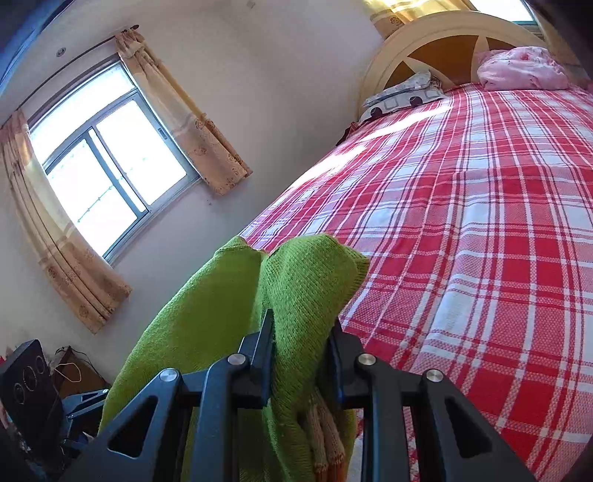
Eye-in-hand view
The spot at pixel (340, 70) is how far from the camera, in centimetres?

~134.1 centimetres.

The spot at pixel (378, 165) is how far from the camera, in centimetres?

~53.3 centimetres.

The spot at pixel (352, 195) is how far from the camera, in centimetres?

~47.1 centimetres.

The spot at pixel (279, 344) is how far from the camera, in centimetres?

~8.6 centimetres.

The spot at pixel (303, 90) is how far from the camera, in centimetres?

~168.6 centimetres.

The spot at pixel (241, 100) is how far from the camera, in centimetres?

~146.8 centimetres.

